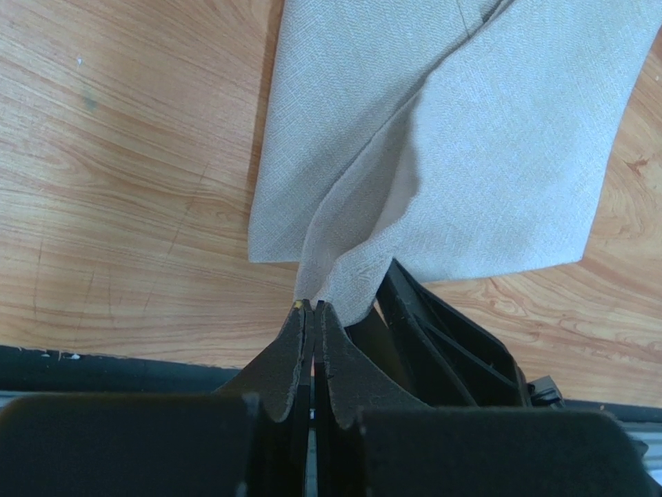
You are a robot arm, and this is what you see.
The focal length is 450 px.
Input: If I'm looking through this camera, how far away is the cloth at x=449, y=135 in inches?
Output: 8.8
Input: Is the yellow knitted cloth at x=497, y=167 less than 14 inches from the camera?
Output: yellow knitted cloth not visible
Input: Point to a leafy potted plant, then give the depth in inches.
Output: not in view
